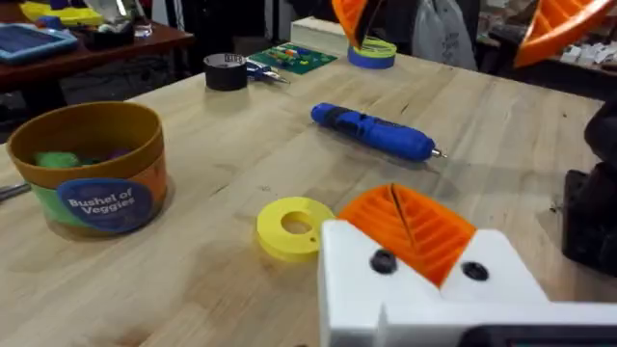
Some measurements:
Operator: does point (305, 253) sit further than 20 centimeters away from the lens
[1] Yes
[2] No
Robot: 1
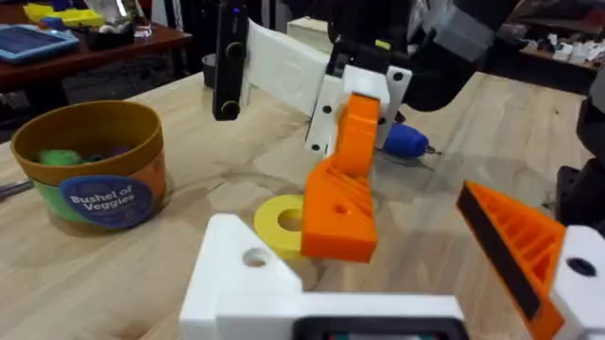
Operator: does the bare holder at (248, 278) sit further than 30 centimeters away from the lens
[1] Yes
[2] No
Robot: 2
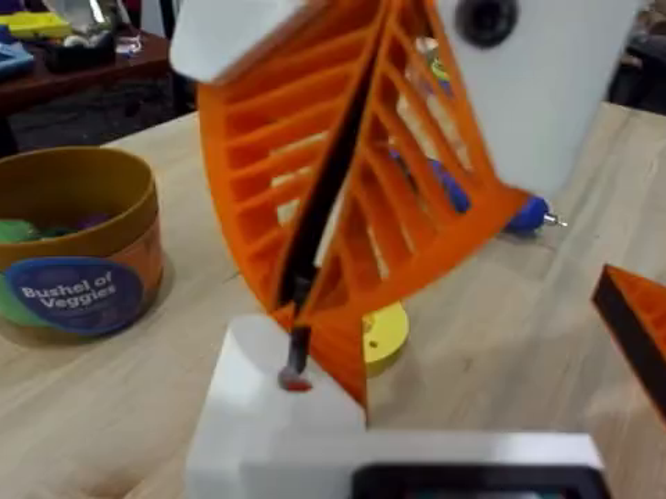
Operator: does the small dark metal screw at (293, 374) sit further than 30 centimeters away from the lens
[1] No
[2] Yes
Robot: 1
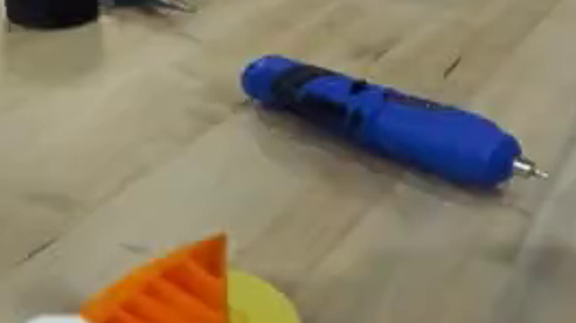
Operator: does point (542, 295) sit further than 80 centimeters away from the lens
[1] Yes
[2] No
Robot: 2
